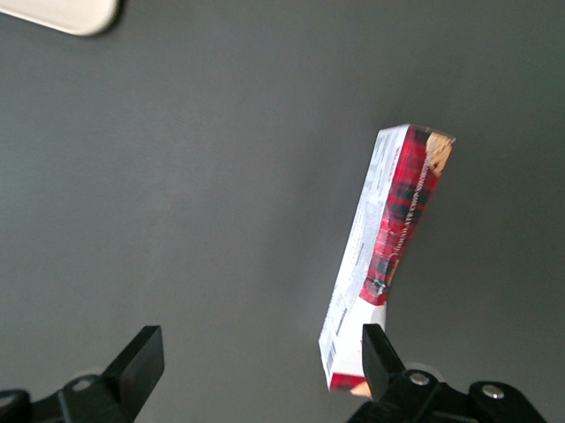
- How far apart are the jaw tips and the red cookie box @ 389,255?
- approx. 14.4 cm
